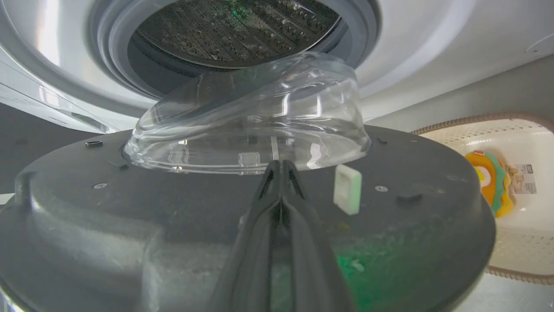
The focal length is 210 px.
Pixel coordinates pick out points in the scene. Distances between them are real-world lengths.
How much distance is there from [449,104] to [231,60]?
482mm

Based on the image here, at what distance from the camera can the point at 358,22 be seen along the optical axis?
0.238 meters

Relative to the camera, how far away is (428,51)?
11.35 inches

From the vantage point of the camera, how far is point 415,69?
33.6 centimetres

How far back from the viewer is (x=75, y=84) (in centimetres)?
27.3

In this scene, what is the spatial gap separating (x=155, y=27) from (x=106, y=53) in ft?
0.404

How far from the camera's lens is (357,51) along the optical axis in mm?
296

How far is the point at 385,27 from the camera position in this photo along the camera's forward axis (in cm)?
24.7

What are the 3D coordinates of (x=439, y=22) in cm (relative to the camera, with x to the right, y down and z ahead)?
(18.8, -15.0, 23.6)

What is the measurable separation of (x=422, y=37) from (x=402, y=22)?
0.171ft

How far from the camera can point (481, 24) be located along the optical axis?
8.79 inches

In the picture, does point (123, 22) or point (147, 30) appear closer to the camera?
point (123, 22)

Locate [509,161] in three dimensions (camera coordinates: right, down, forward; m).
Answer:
(0.420, 0.016, 0.360)

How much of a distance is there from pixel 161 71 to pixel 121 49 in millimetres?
102

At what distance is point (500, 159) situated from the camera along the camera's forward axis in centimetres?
36.4

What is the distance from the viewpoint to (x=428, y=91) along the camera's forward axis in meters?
0.445

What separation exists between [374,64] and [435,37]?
0.087 m

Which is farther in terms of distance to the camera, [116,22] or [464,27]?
[464,27]

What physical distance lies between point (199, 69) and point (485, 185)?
1.786ft

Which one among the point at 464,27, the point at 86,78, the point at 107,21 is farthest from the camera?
the point at 86,78

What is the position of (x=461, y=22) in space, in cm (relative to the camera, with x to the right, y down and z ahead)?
(20.0, -14.1, 21.9)

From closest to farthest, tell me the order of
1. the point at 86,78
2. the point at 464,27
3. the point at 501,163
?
the point at 464,27 → the point at 86,78 → the point at 501,163
